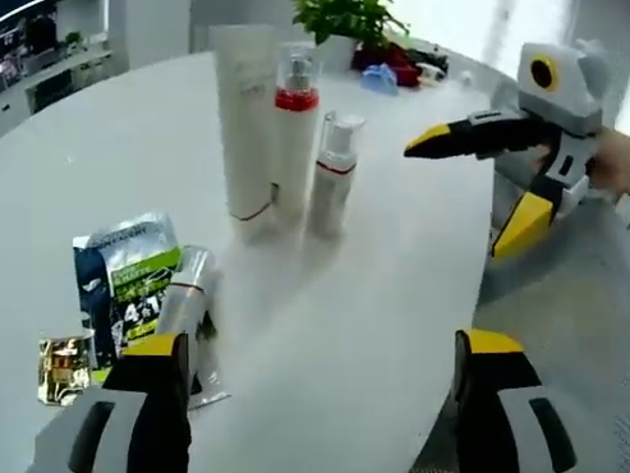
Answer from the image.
### Determine the distance from the point at [303, 216] to the point at [396, 196]. [mm]
132

### Determine the distance from the point at [299, 210] to the point at [194, 17]. [mm]
3493

### Determine the distance from the point at [284, 267] to the point at [349, 180]. [mm]
96

### For this photo, is the point at [396, 196] or the point at [284, 267] closer to the camera?
point at [284, 267]

